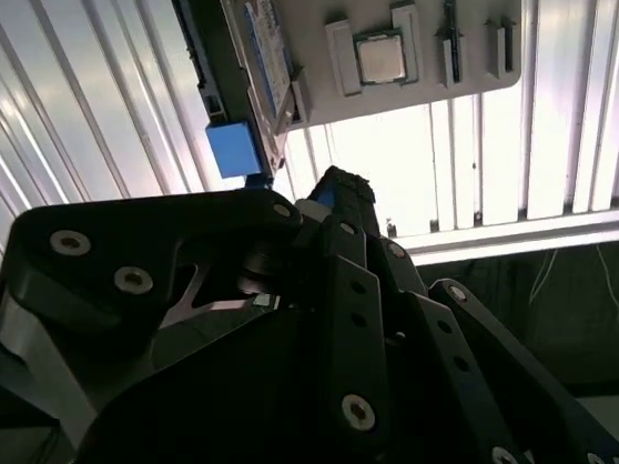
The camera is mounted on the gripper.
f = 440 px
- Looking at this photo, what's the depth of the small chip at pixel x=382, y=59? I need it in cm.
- ~31.6 cm
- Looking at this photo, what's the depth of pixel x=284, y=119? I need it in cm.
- ~26.2 cm
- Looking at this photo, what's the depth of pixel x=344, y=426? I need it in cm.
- ~6.4 cm
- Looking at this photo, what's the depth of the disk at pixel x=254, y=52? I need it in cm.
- ~21.5 cm
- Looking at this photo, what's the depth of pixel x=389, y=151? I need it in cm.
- ~37.3 cm
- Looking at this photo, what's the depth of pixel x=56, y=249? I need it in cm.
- ~7.3 cm
